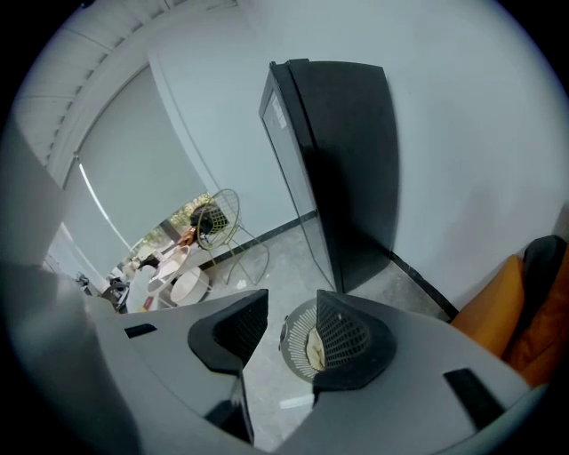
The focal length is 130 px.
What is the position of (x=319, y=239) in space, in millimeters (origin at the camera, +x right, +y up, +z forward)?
(126, -57, 573)

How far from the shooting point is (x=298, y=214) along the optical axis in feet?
2.634

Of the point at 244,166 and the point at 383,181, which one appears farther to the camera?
the point at 244,166

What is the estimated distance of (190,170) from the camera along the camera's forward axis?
3.555ft

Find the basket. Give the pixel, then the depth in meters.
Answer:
[295,336], 0.465 meters

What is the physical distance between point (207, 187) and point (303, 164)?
3.827 ft

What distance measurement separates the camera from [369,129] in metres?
0.341

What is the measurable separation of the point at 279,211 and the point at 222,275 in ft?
3.047

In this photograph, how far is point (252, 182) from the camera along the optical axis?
123.6 centimetres

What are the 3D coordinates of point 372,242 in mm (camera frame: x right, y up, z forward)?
(392, -77, 591)

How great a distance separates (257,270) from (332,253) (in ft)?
2.898

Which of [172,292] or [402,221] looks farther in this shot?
[172,292]

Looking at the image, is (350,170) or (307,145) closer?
(307,145)

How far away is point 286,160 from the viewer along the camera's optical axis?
0.497 meters

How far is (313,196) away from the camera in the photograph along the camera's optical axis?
0.397 m

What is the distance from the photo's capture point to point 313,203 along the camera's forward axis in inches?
16.96

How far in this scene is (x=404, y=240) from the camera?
60.7 cm

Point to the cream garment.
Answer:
(315, 348)

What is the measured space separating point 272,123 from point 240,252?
1.419m
